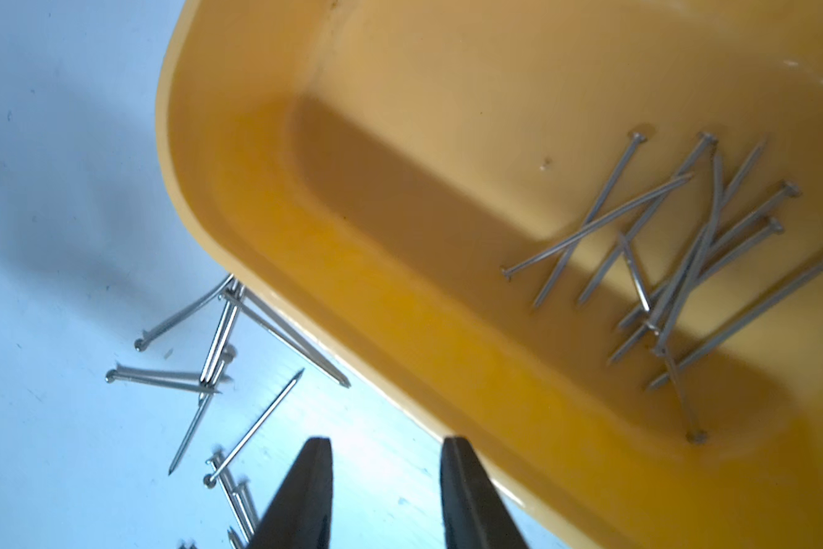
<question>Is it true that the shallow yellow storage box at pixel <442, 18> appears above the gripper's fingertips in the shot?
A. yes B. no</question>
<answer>A</answer>
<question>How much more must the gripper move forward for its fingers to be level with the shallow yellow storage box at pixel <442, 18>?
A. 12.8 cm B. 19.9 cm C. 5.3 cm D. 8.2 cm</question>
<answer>A</answer>
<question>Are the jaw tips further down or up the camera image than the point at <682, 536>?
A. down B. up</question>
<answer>B</answer>
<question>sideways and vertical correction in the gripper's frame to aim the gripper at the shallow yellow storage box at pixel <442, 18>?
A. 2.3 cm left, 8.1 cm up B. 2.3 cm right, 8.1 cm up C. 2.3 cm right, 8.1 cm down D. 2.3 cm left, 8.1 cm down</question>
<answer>B</answer>
